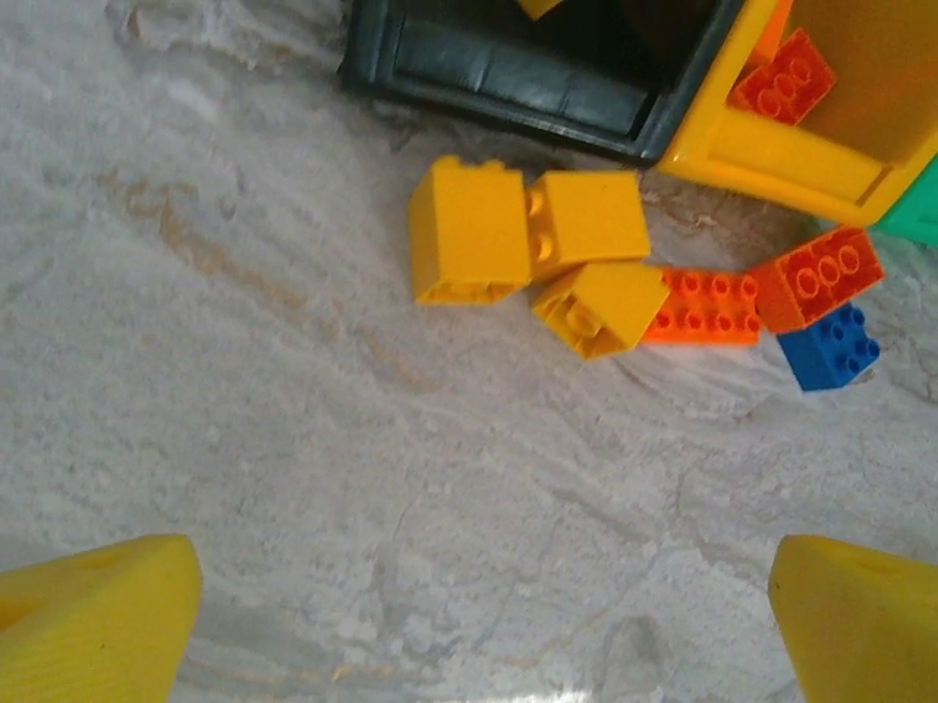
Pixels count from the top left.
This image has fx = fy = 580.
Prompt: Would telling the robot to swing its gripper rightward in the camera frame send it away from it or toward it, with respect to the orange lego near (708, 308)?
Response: toward it

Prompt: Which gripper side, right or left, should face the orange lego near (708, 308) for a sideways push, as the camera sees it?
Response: right

